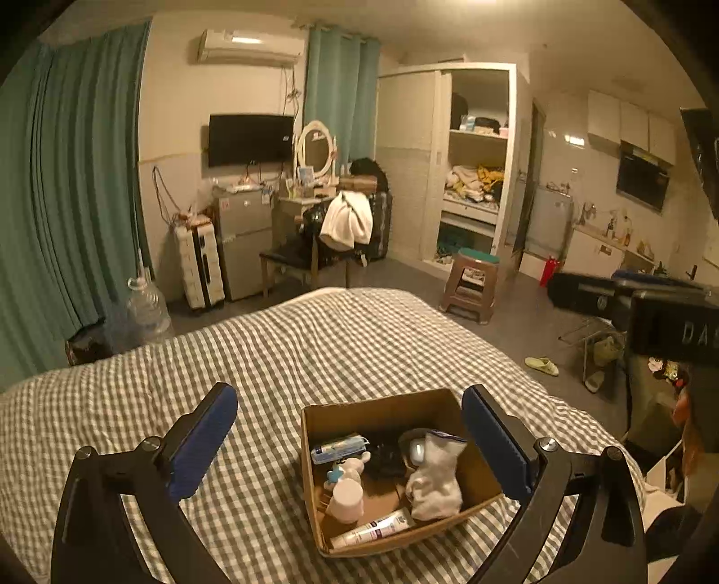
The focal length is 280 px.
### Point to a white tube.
(x=373, y=530)

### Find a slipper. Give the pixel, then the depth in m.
(x=541, y=365), 1.44 m

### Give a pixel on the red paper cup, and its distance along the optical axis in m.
Red paper cup not found.

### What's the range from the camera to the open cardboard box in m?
0.21 m.

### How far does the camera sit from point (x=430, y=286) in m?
2.37 m.

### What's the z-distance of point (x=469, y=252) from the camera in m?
1.87 m.

